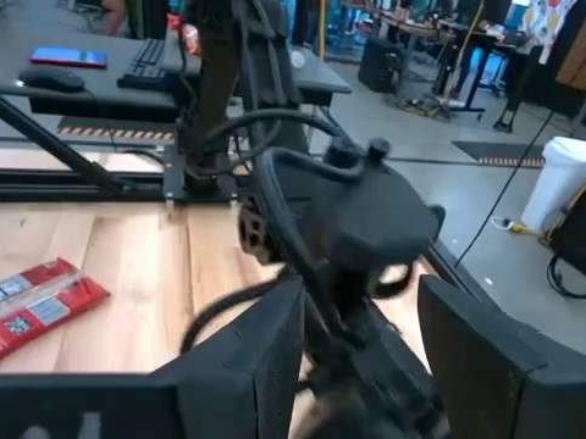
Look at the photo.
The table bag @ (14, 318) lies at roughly 45 cm from the camera.
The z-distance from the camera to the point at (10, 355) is 43 cm.
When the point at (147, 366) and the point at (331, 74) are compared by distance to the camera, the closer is the point at (147, 366).
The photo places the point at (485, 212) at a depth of 264 cm.
